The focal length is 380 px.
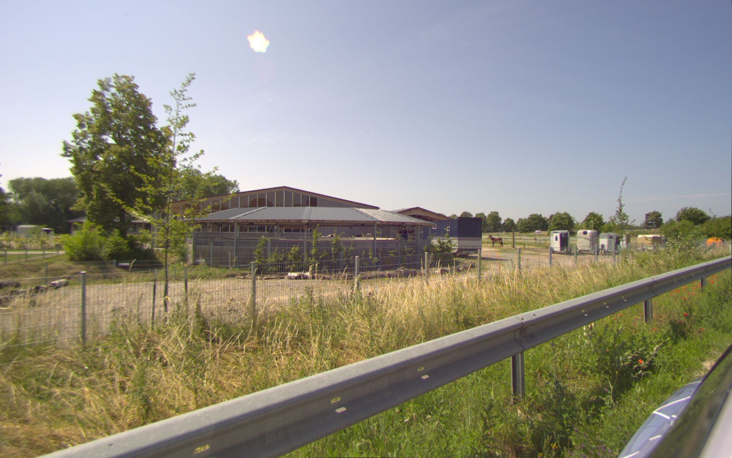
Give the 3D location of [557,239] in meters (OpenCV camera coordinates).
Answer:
(23.10, 1.66, 44.47)

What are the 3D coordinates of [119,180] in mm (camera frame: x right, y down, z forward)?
(-19510, -3423, 30530)

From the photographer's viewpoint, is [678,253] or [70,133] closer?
[678,253]

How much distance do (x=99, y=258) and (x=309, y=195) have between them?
28.3 m

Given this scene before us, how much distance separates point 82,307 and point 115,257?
58.1 ft

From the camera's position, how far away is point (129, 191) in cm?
2982

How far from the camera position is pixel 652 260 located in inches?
570

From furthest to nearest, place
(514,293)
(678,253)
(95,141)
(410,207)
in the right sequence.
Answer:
(410,207), (95,141), (678,253), (514,293)

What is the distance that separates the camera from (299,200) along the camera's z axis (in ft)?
184

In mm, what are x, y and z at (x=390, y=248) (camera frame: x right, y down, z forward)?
(1808, 1376, 22857)

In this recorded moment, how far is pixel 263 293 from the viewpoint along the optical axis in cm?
1343

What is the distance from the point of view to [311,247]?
68.7 ft

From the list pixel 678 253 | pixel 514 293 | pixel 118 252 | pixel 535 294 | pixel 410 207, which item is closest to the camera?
pixel 535 294

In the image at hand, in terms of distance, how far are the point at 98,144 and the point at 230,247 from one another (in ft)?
61.2

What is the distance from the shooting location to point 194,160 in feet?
25.0

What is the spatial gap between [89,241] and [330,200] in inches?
1190

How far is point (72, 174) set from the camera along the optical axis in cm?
3290

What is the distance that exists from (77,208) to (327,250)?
22.4 meters

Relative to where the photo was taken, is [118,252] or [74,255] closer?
[74,255]

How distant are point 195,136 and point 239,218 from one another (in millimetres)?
14487

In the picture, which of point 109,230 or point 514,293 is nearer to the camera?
point 514,293

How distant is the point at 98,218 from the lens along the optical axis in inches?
1179

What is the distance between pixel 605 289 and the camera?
9.08m
